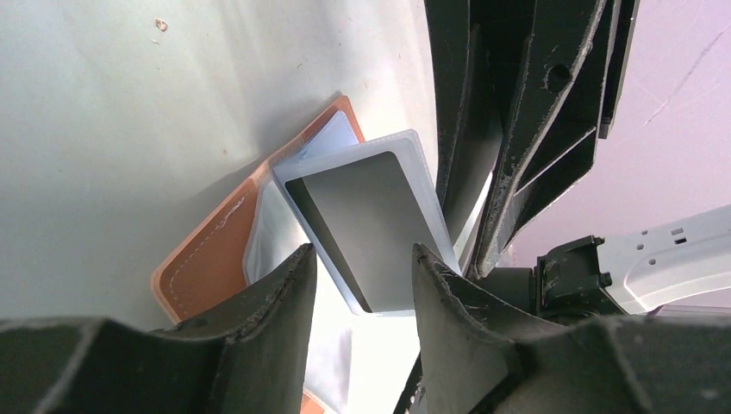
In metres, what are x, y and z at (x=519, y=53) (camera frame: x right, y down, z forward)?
(0.063, -0.064, 0.151)

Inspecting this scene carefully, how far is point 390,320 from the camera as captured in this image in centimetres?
25.8

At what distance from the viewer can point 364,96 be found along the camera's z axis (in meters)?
0.247

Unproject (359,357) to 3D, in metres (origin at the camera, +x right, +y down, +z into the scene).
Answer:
(-0.004, 0.089, 0.219)

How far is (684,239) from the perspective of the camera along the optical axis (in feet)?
1.019

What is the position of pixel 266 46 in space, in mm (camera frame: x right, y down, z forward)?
(-46, -74, 168)

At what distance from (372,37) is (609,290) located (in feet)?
0.996

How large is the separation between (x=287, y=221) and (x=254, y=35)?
0.083m

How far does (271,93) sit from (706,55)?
62.6 centimetres

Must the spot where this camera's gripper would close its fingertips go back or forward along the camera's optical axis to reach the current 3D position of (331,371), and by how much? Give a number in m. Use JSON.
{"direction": "forward", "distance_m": 0.038}

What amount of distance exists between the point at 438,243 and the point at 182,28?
0.419 feet

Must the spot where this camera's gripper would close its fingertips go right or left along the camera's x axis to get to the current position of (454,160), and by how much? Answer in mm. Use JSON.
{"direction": "right", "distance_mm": 38}

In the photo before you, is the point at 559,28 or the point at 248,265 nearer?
the point at 559,28

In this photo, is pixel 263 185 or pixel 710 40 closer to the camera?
pixel 263 185

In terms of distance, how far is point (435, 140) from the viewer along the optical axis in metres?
0.371

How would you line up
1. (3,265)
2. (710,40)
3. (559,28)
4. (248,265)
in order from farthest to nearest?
(710,40), (248,265), (559,28), (3,265)

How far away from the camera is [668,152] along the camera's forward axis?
22.29 inches

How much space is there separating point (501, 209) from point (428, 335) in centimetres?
6.5

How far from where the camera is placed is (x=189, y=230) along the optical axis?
0.128 m

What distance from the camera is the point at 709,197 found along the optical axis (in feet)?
1.860

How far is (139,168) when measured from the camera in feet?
0.375

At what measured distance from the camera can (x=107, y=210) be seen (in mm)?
106

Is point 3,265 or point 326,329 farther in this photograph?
point 326,329

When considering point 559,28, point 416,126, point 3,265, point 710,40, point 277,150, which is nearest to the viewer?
point 3,265

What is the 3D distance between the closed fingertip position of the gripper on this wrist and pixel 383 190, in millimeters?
26

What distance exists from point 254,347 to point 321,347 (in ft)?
0.411

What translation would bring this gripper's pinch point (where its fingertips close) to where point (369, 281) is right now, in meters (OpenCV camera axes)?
(0.003, 0.019, 0.035)
